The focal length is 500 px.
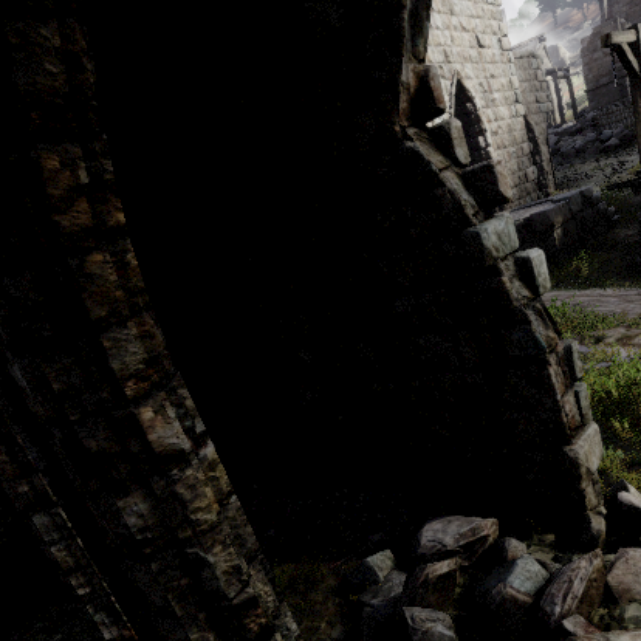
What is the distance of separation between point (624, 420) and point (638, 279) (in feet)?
21.9

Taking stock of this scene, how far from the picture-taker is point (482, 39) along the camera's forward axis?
1577cm

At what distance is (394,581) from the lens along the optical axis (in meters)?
4.08

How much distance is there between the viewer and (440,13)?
47.3ft

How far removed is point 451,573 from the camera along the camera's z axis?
3.67 meters

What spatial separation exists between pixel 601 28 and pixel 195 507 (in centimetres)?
4624

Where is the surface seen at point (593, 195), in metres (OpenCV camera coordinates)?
(8.14, -3.58, 14.76)

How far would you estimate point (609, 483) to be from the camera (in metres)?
4.70

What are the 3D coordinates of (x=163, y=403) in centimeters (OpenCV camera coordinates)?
(-67, 37, 216)

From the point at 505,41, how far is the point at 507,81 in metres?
1.24

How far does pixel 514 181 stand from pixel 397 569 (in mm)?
15152

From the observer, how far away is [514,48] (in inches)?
2019

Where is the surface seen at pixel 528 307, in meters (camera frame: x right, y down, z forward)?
(1.74, -0.08, 4.05)

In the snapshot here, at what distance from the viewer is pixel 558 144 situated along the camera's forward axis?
26.9 metres

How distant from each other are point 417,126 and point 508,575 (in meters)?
3.65

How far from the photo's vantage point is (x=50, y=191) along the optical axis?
1766 mm

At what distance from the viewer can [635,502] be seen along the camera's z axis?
12.9 feet
